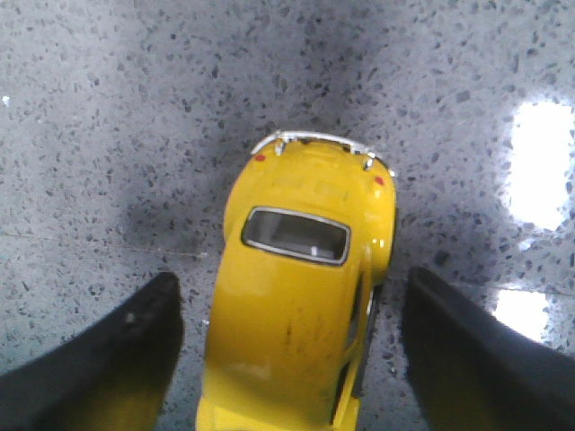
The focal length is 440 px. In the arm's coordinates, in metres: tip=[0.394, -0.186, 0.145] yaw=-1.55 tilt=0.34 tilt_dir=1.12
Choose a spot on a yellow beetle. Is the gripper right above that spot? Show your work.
Yellow beetle: pixel (310, 219)
Going straight down, the gripper lands at: (286, 323)
Error right in the picture ≈ 0.006 m
Error up in the picture ≈ 0.030 m
Picture right, in the arm's axes = (cos(yaw), sin(yaw)) = (cos(-1.55), sin(-1.55)) = (0.021, -1.000)
Picture up, in the arm's axes = (-sin(yaw), cos(yaw)) = (1.000, 0.021)
Move = error right × picture right + error up × picture up = 0.006 × (0.021, -1.000) + 0.030 × (1.000, 0.021) = (0.030, -0.005) m
New position = tip + move = (0.394, -0.186) + (0.030, -0.005) = (0.424, -0.191) m
Distance to move = √(0.030² + (-0.005)²) = 0.030 m
Lined up (within 0.02 m)? 0.030 ≥ 0.02, so no
